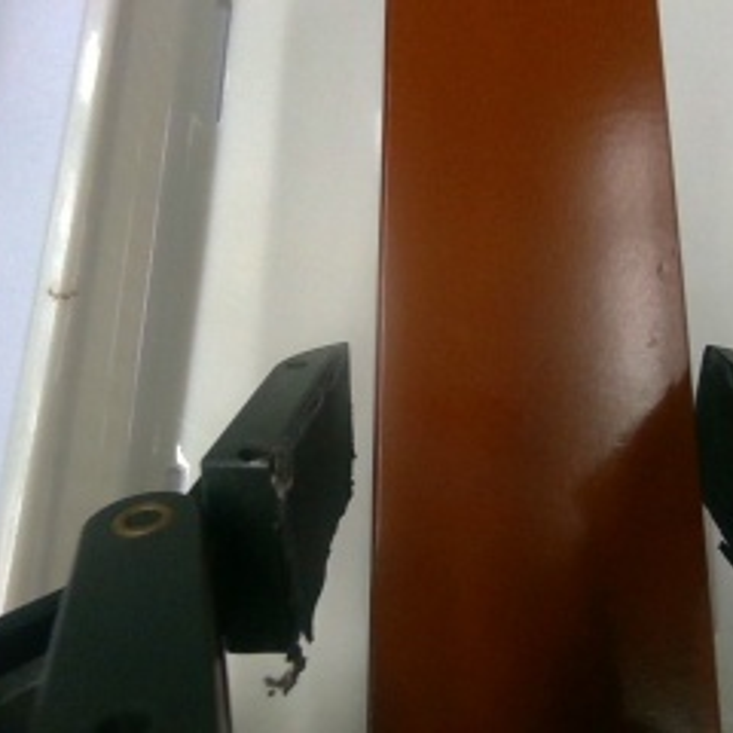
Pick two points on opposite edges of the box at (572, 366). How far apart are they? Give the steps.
Physical span ~ 4.1 cm
Edge pixels: (380, 366), (688, 366)
Span in pixels = 688 - 380 = 308 px
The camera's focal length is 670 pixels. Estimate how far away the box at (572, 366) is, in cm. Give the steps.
Distance from the camera = focal length * physical span / span in pixels = 670 * 4.1 / 308 = 8.9 cm
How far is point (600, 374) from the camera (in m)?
0.09
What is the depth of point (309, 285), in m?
0.15
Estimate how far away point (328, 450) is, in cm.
8.3
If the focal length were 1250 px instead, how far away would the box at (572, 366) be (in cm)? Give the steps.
Distance from the camera = focal length * physical span / span in pixels = 1250 * 4.1 / 308 = 16.6 cm
